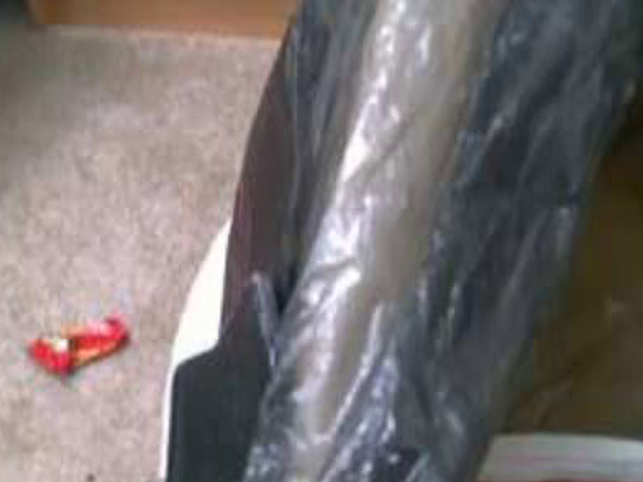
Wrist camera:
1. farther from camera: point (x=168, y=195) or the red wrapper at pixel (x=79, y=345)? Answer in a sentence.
Of the two, point (x=168, y=195) and the red wrapper at pixel (x=79, y=345), the farther is point (x=168, y=195).
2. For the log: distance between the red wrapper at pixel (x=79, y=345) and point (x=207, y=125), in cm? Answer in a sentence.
Going straight from the red wrapper at pixel (x=79, y=345) to point (x=207, y=125) covers 25.3 centimetres.
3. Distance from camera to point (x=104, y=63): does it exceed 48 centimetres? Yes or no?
yes
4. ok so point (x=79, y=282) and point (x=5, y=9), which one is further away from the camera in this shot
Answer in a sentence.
Seen from the camera, of point (x=79, y=282) and point (x=5, y=9) the further one is point (x=5, y=9).
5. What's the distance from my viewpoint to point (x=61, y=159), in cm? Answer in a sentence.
The camera sees point (x=61, y=159) at a depth of 81.7 centimetres.
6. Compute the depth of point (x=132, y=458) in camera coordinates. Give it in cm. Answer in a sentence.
Point (x=132, y=458) lies at roughly 59.3 centimetres from the camera.
